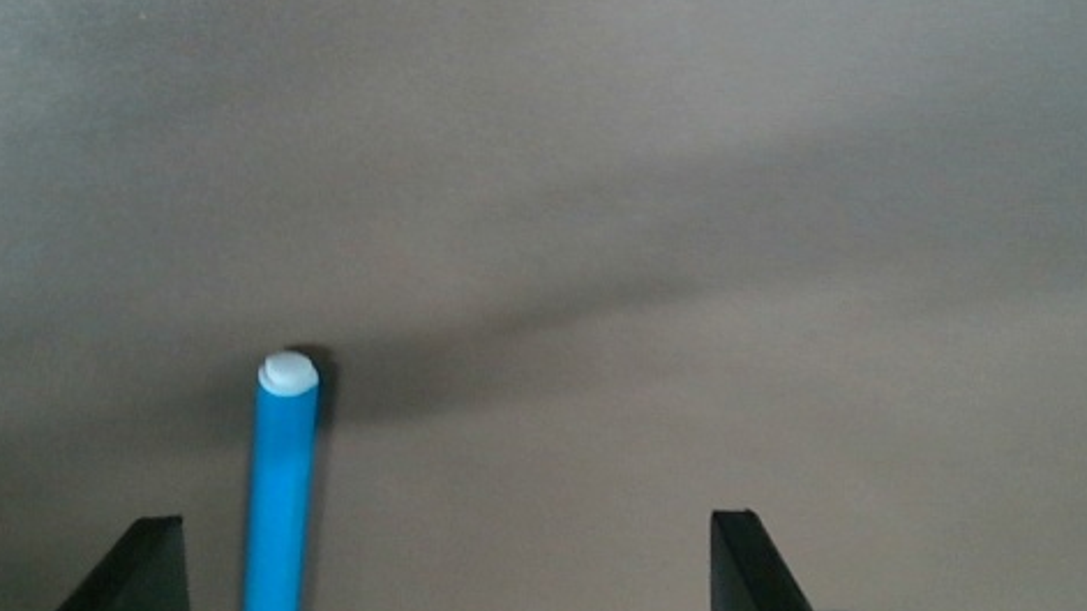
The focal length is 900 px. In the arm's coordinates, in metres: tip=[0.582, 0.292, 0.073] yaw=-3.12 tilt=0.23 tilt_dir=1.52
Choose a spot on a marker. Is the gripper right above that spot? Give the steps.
Marker: pixel (278, 538)
Going straight down, the gripper lands at: (469, 332)
Offset right in the picture ≈ -0.053 m
Offset up in the picture ≈ -0.054 m
Picture right, in the arm's axes = (cos(yaw), sin(yaw)) = (cos(-3.12), sin(-3.12)) = (-1.000, -0.022)
Picture up, in the arm's axes = (-sin(yaw), cos(yaw)) = (0.022, -1.000)
Move = offset right × picture right + offset up × picture up = -0.053 × (-1.000, -0.022) + (-0.054) × (0.022, -1.000) = (0.052, 0.055) m
Goal = tip + move = (0.582, 0.292) + (0.052, 0.055) = (0.634, 0.347) m
Distance to move = √(0.052² + 0.055²) = 0.076 m
Lined up (within 0.02 m)? 0.076 ≥ 0.02, so no
